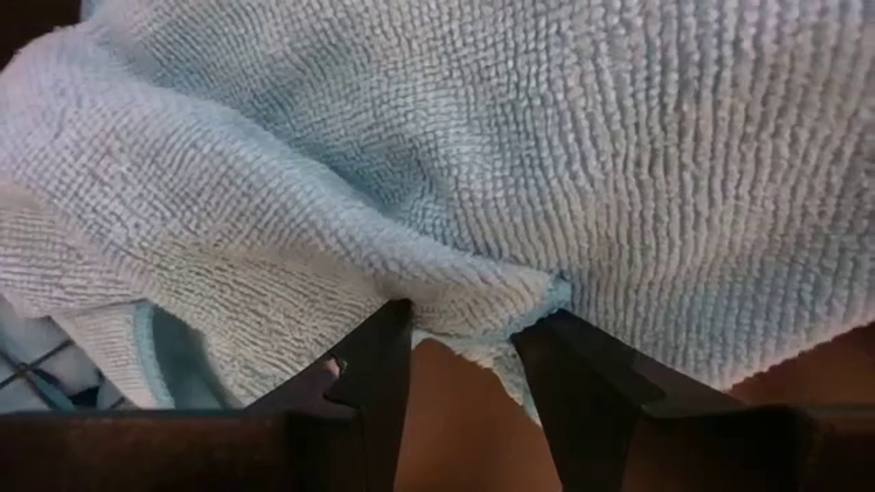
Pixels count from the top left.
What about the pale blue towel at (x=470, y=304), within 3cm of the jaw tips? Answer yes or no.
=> Yes
